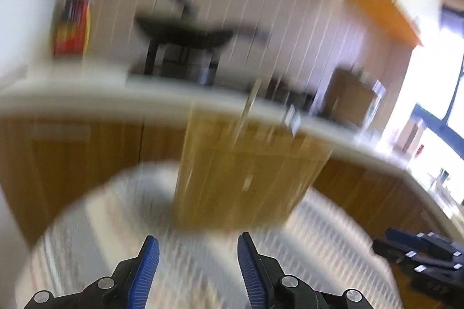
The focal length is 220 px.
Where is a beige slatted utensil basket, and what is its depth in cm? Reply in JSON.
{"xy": [244, 173], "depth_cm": 23.5}
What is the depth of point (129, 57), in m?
0.77
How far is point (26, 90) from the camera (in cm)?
31.2
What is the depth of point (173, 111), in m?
0.40
